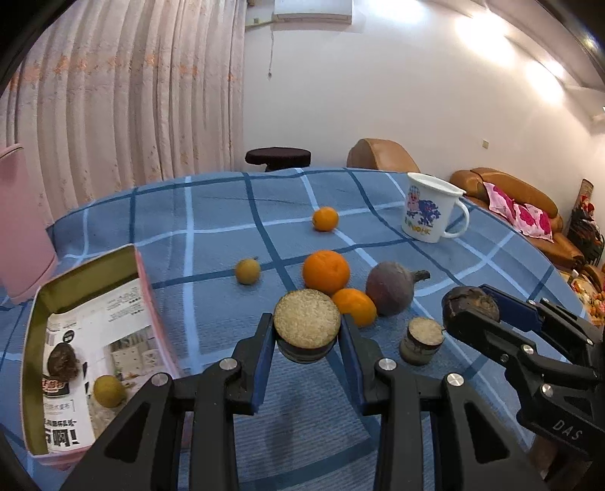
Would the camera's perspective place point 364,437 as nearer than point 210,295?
Yes

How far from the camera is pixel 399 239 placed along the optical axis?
1.126ft

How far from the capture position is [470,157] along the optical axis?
2.026 meters

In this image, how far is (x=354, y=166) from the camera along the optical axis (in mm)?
1764

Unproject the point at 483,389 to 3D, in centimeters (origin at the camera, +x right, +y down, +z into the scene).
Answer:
(15.2, 11.0, 13.1)

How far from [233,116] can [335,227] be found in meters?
2.254

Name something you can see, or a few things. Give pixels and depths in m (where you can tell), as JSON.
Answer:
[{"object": "cloth", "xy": [227, 212], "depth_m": 0.350}, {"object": "tin", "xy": [81, 287]}, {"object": "longan", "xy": [109, 390]}]

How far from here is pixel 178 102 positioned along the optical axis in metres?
1.150

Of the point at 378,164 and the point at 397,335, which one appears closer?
the point at 397,335

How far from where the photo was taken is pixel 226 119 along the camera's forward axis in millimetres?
1856

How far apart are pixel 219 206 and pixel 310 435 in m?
0.337

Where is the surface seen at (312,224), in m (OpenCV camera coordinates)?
(0.012, -0.057, 0.361)

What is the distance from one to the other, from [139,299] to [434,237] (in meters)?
0.418

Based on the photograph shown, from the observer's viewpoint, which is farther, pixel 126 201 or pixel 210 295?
pixel 126 201

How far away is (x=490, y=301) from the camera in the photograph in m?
0.113

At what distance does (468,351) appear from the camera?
0.165 meters

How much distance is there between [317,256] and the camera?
0.229 meters

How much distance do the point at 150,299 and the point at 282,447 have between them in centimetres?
14.0
